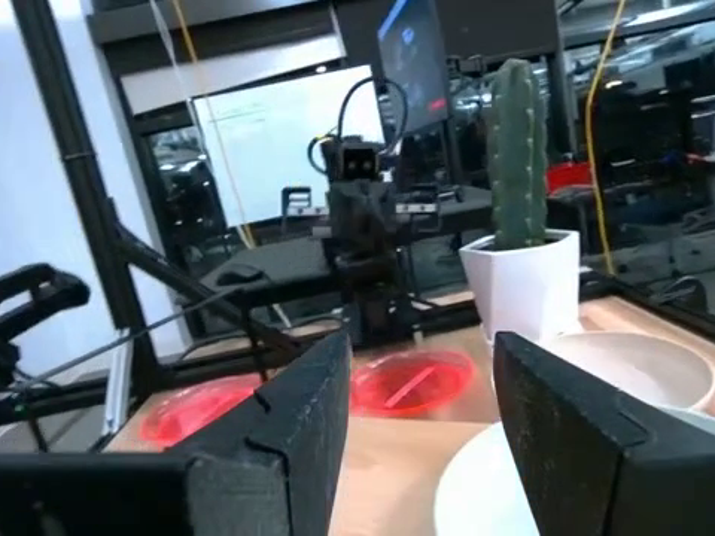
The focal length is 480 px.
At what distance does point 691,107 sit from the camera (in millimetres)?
2189

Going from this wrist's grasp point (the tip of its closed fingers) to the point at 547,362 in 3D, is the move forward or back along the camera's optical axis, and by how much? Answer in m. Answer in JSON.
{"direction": "back", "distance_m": 0.023}

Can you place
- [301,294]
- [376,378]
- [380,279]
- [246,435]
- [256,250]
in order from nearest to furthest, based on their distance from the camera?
1. [246,435]
2. [376,378]
3. [380,279]
4. [301,294]
5. [256,250]

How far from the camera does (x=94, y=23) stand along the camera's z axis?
3113 mm

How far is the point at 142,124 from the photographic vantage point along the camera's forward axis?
3304mm

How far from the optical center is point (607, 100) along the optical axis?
224.6cm

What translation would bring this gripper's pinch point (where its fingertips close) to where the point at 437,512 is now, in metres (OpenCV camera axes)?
(0.027, 0.111, 0.143)

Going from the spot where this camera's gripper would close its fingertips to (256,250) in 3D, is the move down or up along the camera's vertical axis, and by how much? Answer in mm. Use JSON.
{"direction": "up", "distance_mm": 71}

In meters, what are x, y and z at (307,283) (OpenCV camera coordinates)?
(-0.108, 0.034, 1.069)

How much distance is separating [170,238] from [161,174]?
1.448ft

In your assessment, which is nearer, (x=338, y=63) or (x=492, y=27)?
(x=492, y=27)

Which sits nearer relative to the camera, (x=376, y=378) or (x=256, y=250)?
(x=376, y=378)

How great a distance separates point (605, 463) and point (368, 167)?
22.24 inches

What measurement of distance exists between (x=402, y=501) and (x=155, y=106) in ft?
11.400

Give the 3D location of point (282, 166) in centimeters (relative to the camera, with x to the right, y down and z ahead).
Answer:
(-46.1, -63.2, 300.9)

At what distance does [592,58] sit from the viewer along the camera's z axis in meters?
3.331

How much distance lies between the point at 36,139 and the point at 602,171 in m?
3.070

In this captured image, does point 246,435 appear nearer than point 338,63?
Yes

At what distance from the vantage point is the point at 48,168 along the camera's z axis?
9.263 feet

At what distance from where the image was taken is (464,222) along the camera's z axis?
3.417 ft

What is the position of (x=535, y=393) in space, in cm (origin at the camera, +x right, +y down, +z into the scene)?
(3.1, 2.2, 8.3)

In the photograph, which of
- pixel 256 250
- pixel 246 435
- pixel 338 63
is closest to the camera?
pixel 246 435

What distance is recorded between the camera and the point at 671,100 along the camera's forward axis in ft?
7.186

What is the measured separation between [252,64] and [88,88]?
1039 mm

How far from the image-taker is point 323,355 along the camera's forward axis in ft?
0.296

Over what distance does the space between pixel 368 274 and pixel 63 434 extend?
0.474 m

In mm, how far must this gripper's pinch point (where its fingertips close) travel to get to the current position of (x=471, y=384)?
479
